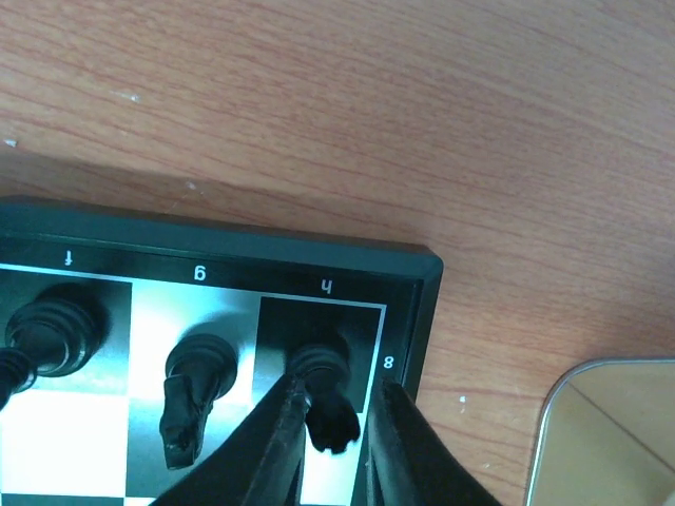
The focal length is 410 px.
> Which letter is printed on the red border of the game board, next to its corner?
The border is black rather than red, and the letter nearest the corner is h.
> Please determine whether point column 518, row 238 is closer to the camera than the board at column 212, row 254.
No
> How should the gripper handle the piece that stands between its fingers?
Grasp gently and lift straight up.
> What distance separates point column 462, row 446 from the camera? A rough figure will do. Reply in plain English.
The scene depth at point column 462, row 446 is 142 millimetres.
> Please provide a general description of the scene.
A chessboard with dark pieces rests on a wood-grain surface, with one of its corners in view. Two dark gripper fingers extend from the bottom edge around the piece at that corner. A beige object with a light rim and a rounded corner is partly visible at the lower right.
